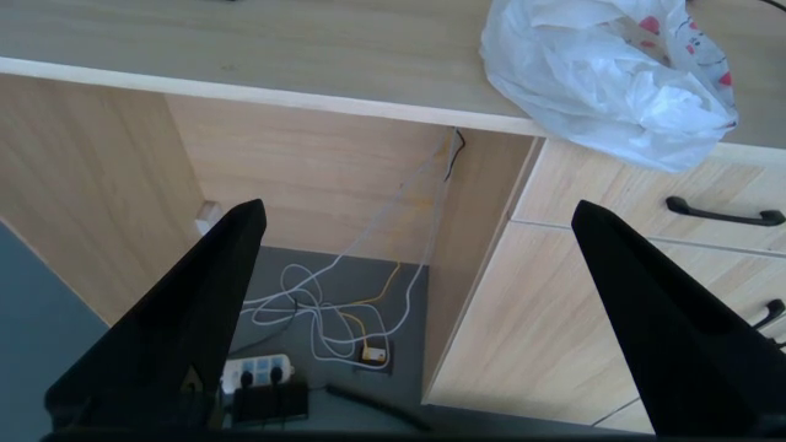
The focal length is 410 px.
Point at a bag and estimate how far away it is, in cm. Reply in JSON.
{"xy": [614, 74], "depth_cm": 32.5}
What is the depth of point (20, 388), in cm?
109.1
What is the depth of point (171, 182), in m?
1.039
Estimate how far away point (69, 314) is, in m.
1.218
